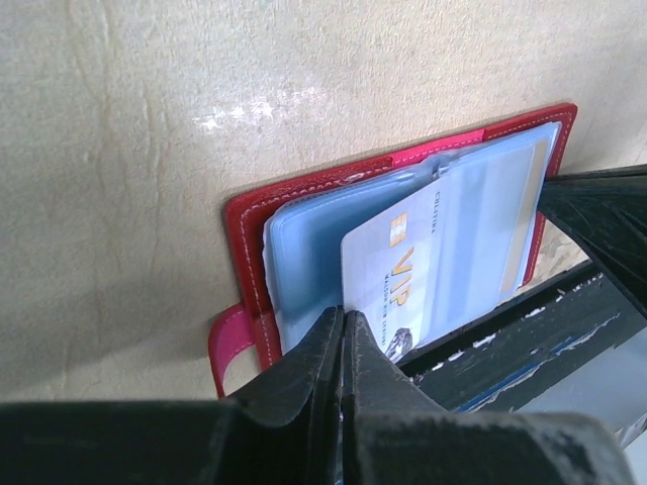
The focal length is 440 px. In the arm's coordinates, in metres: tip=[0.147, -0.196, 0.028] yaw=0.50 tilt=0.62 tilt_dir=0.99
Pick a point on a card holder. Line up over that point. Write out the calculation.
Card holder: at (256, 204)
Spot straight below the gripper: (326, 296)
Gap right in the image ≈ -0.019 m
Gap up in the image ≈ 0.040 m
Image right, in the arm's axes = (cos(yaw), sin(yaw)) = (cos(0.50), sin(0.50)) = (0.878, 0.479)
Image up, in the arm's axes = (-sin(yaw), cos(yaw)) = (-0.479, 0.878)
Move = gap right · image right + gap up · image up = -0.019 · (0.878, 0.479) + 0.040 · (-0.479, 0.878) = (-0.036, 0.026) m
Goal = tip + move = (0.147, -0.196) + (-0.036, 0.026) = (0.111, -0.170) m
Distance to move = √((-0.036)² + 0.026²) = 0.044 m
Lined up to begin with (within 0.02 m)? 0.044 ≥ 0.02, so no
